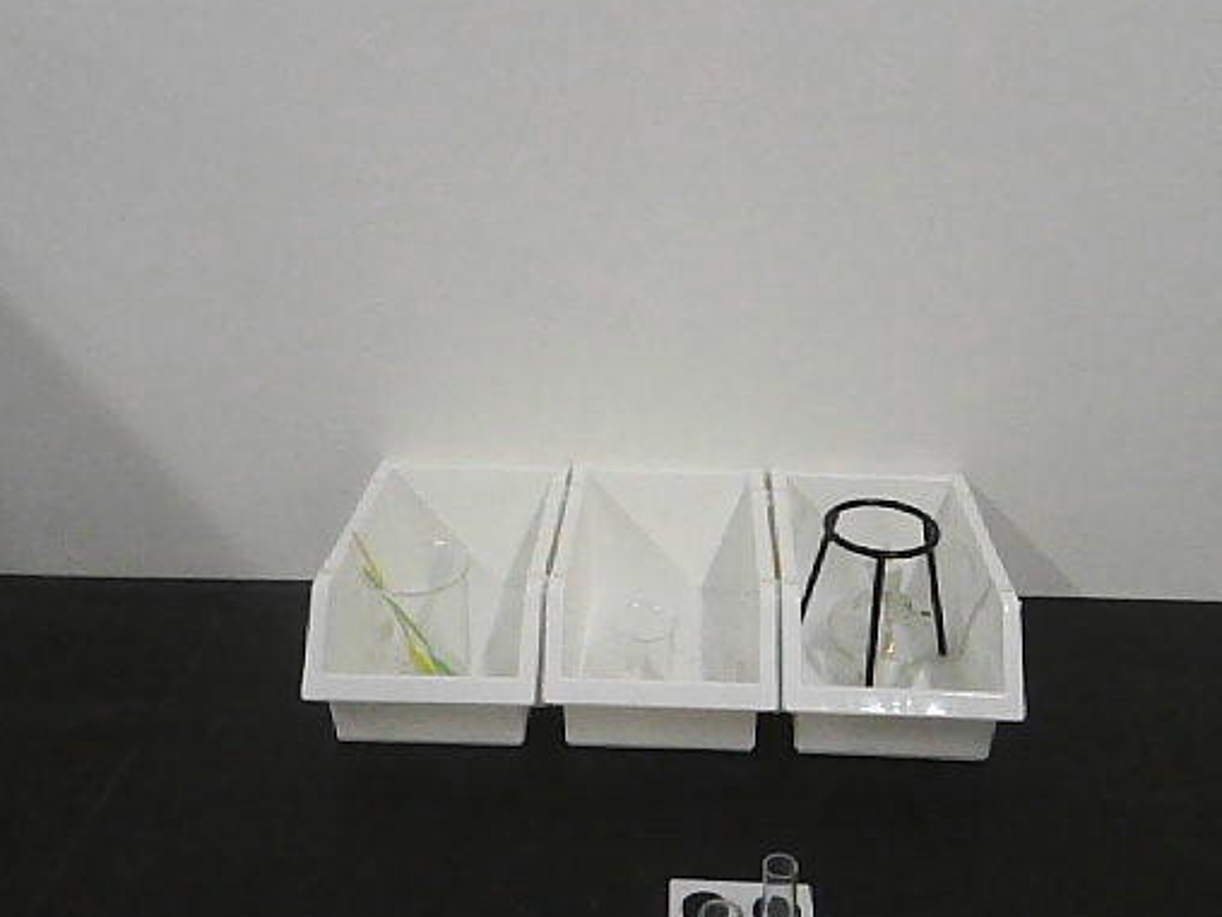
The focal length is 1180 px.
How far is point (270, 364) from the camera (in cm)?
93.4
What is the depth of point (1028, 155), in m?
0.849
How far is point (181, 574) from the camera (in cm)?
101.8
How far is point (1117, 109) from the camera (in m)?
0.836
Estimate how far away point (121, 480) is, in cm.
99.2
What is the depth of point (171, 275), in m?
0.916
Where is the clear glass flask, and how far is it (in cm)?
(900, 655), 89.0 cm
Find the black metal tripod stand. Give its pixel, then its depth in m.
(932, 525), 0.939 m
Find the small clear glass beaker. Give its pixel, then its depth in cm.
(643, 631), 92.6 cm
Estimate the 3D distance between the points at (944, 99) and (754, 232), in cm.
16.1
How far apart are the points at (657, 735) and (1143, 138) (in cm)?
54.4
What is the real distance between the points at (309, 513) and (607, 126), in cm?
40.4
